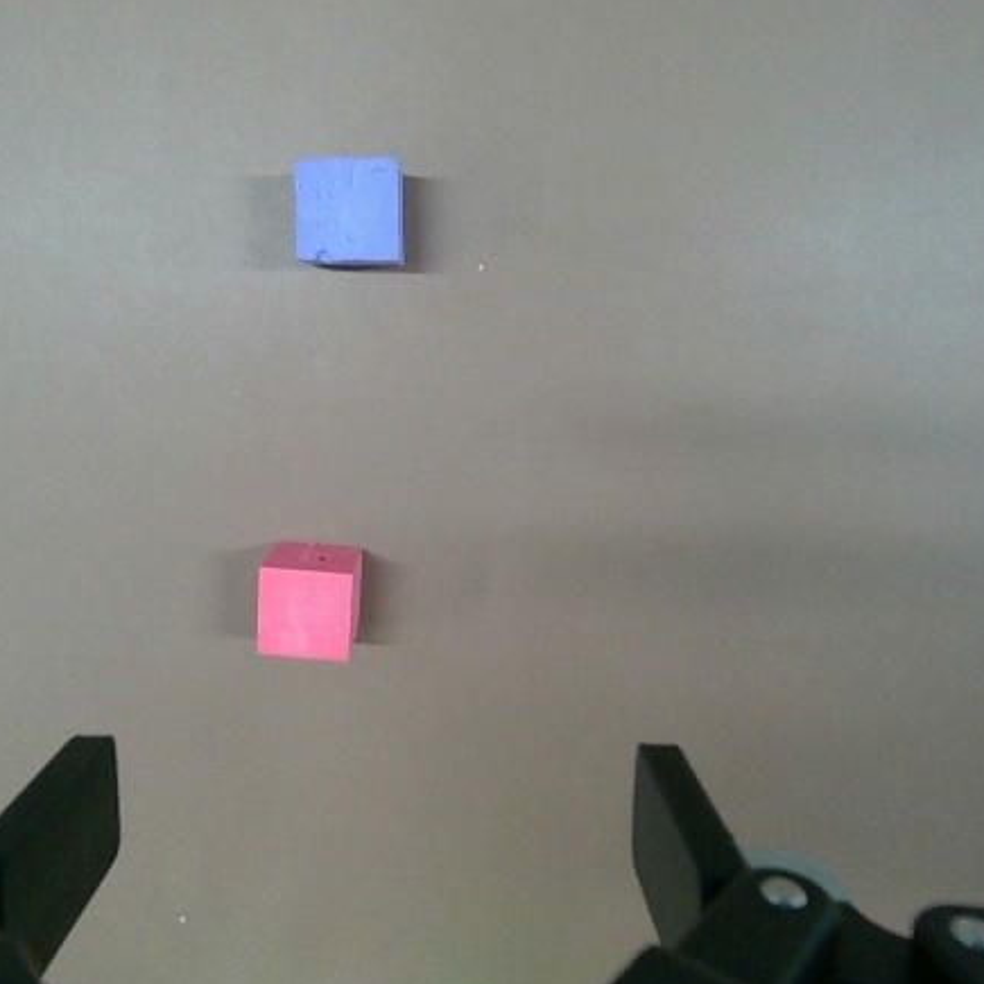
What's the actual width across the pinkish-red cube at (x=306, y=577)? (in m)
0.063 m
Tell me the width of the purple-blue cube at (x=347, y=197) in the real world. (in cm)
6.1 cm
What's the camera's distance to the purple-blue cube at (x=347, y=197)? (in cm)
51.5 cm
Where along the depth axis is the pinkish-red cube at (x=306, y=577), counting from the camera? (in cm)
55.5 cm
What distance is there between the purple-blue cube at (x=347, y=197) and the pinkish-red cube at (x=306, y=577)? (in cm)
23.4 cm
